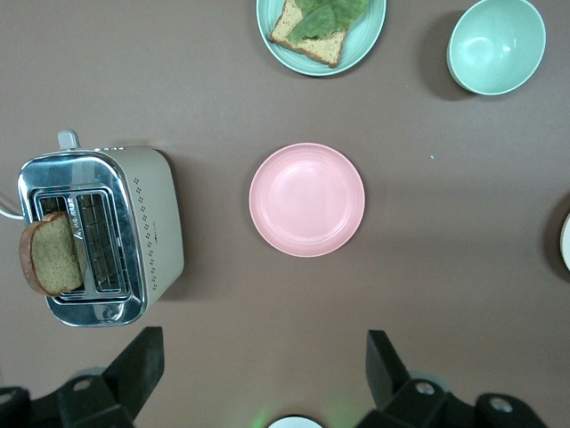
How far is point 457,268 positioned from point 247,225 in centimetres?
39.1

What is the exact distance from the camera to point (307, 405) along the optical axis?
0.705m

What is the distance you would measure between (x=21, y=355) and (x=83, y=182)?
51.5cm

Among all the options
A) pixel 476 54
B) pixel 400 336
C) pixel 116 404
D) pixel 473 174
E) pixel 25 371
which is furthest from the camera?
pixel 25 371

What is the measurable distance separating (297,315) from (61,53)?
2.046 ft

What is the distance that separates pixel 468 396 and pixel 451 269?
27.2 centimetres

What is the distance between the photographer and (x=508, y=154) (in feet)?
1.897

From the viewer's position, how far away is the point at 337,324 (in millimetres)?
663

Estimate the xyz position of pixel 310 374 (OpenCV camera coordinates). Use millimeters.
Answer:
(45, 313, 689)

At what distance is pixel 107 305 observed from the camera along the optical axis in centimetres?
48.9

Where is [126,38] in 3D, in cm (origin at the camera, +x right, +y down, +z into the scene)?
(-27.0, -29.9, 57.2)

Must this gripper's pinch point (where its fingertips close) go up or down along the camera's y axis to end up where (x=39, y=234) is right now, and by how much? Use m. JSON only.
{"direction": "up", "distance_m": 0.041}

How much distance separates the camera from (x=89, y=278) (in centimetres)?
48.3

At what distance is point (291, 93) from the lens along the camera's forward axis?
57.7 cm

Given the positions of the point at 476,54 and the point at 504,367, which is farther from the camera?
the point at 504,367

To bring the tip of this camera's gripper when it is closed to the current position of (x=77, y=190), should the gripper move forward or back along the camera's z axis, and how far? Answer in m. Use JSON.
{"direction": "forward", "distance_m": 0.284}

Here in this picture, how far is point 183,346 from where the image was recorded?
0.691 metres

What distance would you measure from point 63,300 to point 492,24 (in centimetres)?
75.5

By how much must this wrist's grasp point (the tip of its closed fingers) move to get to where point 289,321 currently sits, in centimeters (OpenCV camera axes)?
(1.3, 13.8, 50.3)

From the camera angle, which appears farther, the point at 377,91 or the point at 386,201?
the point at 386,201

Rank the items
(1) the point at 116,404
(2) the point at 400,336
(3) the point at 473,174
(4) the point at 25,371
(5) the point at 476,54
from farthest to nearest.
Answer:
(4) the point at 25,371, (2) the point at 400,336, (3) the point at 473,174, (5) the point at 476,54, (1) the point at 116,404

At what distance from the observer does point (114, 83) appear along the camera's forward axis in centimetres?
58.8

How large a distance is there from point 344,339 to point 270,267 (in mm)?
202

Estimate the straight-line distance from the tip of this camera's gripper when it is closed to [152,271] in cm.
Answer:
38.9

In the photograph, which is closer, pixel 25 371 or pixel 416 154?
pixel 416 154

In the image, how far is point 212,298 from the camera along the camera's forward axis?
2.184 ft

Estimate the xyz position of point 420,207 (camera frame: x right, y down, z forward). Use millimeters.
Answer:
(234, -18, 606)
